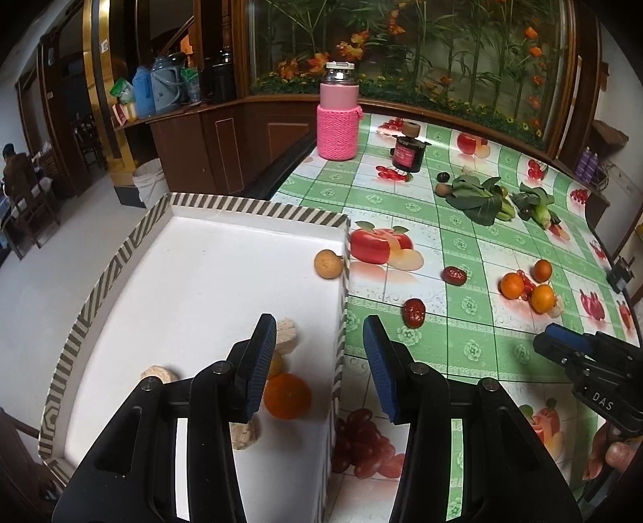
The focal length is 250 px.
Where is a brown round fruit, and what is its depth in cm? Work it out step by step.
Location: (329, 266)
Edges: (328, 249), (328, 278)
Size in pixels = 278 - 249 = 29 px
Real size ≈ 2.7 cm
Depth = focal length · real size / size in pixels = 250 · 2.7 / 29 = 23.3 cm
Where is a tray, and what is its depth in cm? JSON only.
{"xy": [188, 285], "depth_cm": 21.7}
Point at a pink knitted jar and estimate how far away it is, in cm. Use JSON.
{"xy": [338, 128], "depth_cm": 38.6}
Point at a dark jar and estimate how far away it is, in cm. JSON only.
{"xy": [409, 149], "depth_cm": 39.1}
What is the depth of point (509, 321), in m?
0.208
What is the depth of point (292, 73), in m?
1.005
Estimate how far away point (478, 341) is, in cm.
19.6
